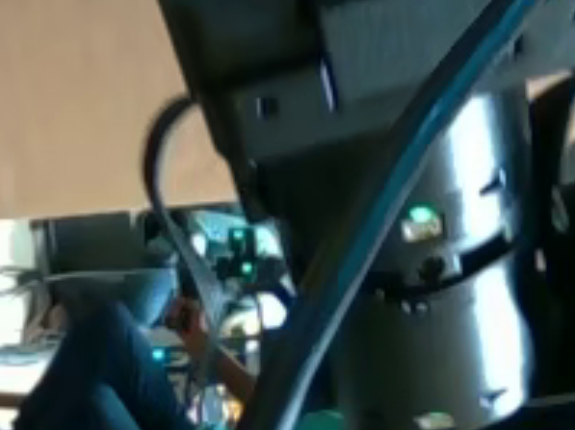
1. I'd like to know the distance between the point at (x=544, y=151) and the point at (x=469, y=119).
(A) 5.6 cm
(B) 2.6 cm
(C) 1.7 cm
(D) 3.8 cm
(D)
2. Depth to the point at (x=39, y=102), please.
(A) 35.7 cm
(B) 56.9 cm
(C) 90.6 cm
(C)
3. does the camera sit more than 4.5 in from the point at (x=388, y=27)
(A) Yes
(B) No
(A)
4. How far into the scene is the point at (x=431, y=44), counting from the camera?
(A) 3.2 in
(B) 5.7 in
(B)
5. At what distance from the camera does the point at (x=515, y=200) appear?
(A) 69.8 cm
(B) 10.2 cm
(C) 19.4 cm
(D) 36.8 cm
(C)
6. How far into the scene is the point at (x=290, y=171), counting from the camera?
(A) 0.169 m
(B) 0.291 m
(A)
